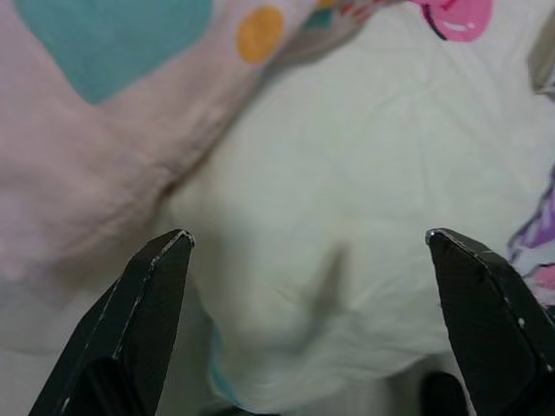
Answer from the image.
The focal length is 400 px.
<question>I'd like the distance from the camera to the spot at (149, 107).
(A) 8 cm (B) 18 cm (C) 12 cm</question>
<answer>C</answer>
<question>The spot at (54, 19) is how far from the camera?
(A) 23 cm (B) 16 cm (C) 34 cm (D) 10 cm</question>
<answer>D</answer>
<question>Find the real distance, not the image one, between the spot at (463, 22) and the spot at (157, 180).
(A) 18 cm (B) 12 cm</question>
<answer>A</answer>
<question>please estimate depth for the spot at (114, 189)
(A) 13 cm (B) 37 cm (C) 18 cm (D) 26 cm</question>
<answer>A</answer>
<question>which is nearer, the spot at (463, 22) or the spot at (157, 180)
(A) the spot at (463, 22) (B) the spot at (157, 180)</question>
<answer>B</answer>
